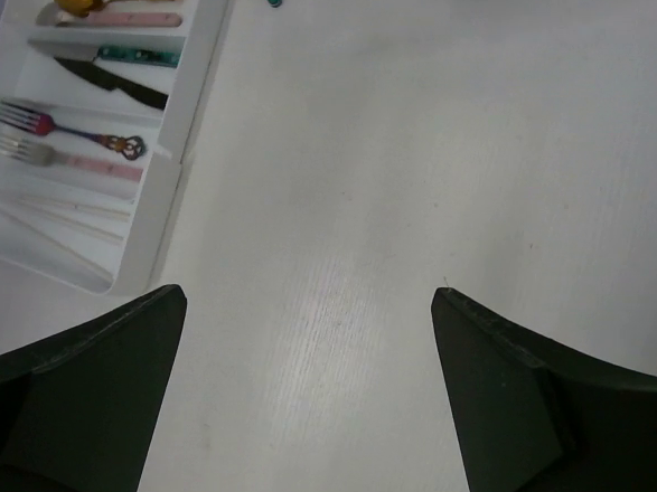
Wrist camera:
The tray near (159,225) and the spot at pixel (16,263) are 16 centimetres apart.
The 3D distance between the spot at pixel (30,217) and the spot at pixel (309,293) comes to 33 centimetres.
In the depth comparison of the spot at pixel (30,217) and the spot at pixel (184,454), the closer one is the spot at pixel (184,454).
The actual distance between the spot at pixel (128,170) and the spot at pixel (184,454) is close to 27 centimetres.
